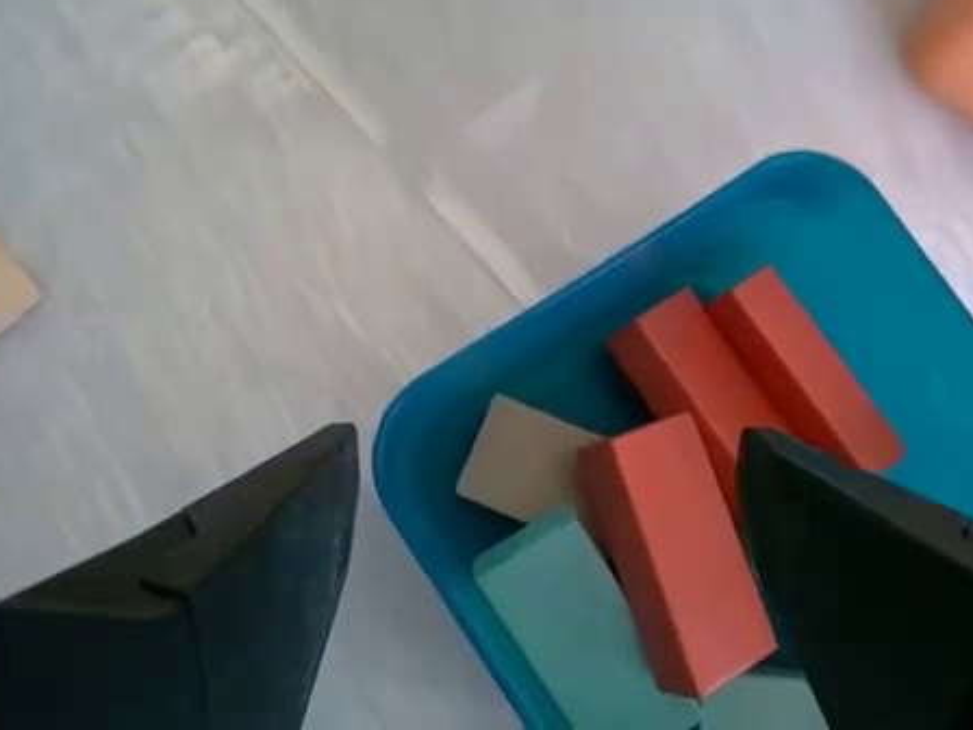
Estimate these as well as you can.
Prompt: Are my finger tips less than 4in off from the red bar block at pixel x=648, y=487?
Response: yes

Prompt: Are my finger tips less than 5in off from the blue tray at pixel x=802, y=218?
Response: yes

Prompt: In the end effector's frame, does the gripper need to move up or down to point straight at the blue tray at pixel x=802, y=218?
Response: up

